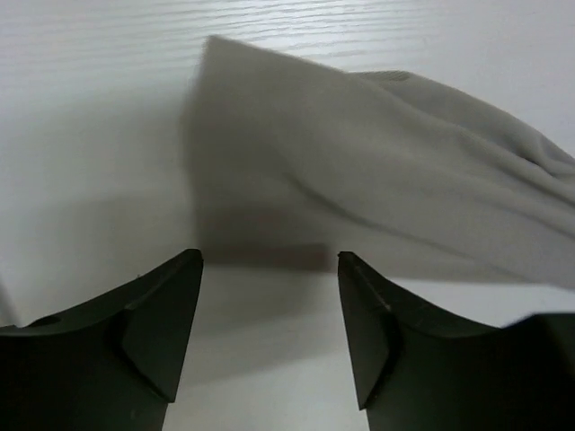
Operator: Pixel [291, 301] and pixel [120, 20]: which is further from the camera? Answer in JSON.
Robot: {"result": "pixel [291, 301]"}
Operator: What's the distance to pixel [246, 256] from the camera position? In centimeters, please. Roughly is fine. Answer in JSON.
Robot: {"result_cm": 17}
Operator: Which is farther away in this picture, pixel [163, 411] or pixel [49, 240]? Answer in JSON.
Robot: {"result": "pixel [49, 240]"}
Operator: Depth estimate for pixel [94, 300], please. In centimeters, please. Roughly is fine. Answer in JSON.
Robot: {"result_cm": 9}
Operator: Need depth of pixel [165, 391] from the camera. In centimeters, please. Roughly is fine. Answer in JSON.
Robot: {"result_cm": 11}
Operator: Can you measure pixel [49, 240] to pixel [120, 20]? In centimeters, please. Roughly is fine. Answer in JSON.
Robot: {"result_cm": 9}
